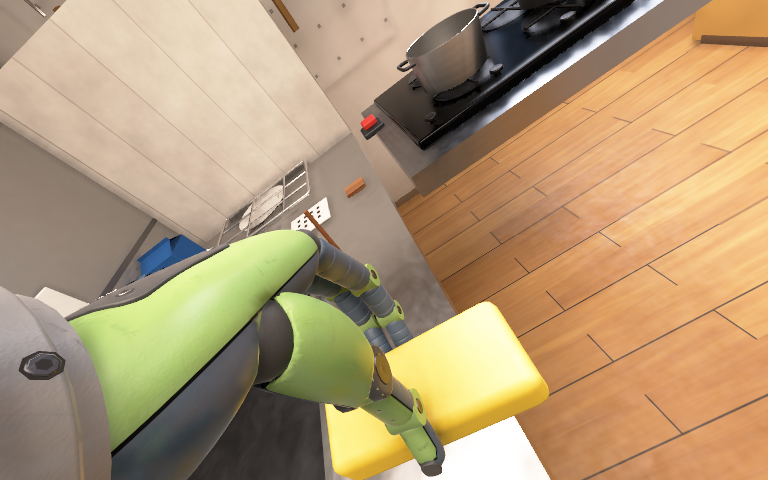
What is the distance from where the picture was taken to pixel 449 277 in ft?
5.408

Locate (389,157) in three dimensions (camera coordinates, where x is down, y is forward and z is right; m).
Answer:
(-0.590, 2.044, 0.039)

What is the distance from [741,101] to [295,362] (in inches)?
90.27

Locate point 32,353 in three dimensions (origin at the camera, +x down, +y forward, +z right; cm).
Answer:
(1.4, 3.6, -4.4)

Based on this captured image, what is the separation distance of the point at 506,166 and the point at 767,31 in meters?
1.334

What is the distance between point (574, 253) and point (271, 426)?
141.7 centimetres

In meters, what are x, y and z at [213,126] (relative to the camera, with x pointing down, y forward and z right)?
(-0.449, 1.129, -0.674)

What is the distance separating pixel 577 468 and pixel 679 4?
1339mm

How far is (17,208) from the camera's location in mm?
861

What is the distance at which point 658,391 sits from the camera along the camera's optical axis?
3.103ft

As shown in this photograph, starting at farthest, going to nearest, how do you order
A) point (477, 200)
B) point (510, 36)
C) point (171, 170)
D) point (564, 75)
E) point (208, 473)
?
point (477, 200), point (171, 170), point (510, 36), point (564, 75), point (208, 473)

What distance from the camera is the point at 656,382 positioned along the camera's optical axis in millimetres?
961

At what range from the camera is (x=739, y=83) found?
1.440 meters

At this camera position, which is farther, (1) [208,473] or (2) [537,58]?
(2) [537,58]

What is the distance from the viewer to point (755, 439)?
0.794 metres

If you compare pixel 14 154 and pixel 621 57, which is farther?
pixel 14 154

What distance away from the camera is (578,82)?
73.5cm

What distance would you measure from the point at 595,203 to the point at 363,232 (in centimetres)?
133.4

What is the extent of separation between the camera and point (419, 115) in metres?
0.895

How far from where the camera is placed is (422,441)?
0.138 metres

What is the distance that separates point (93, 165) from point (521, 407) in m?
1.573

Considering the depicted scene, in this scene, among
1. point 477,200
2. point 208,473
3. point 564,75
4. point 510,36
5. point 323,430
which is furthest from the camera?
point 477,200
